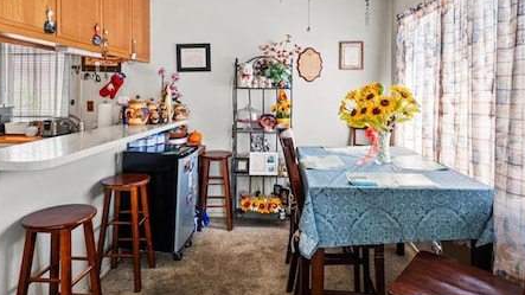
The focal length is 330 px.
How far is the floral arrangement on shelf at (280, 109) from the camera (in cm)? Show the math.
Opposite edges: (281, 89), (281, 129)
True size ≈ 42.0 cm
Size in pixels = 129 - 89 = 40 px
Depth = focal length × true size / size in pixels = 330 × 42.0 / 40 = 346.5 cm
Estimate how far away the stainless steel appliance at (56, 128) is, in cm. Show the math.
Opposite edges: (39, 130), (77, 125)
True size ≈ 40.6 cm
Size in pixels = √((77 - 39)² + (130 - 125)²) = 38 px
Depth = focal length × true size / size in pixels = 330 × 40.6 / 38 = 352.6 cm
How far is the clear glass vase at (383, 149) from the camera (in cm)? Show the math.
Opposite edges: (383, 130), (383, 163)
True size ≈ 22.3 cm
Size in pixels = 163 - 130 = 33 px
Depth = focal length × true size / size in pixels = 330 × 22.3 / 33 = 223.0 cm
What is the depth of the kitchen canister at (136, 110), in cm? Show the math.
Opposite edges: (136, 99), (136, 126)
True size ≈ 25.9 cm
Size in pixels = 126 - 99 = 27 px
Depth = focal length × true size / size in pixels = 330 × 25.9 / 27 = 316.6 cm
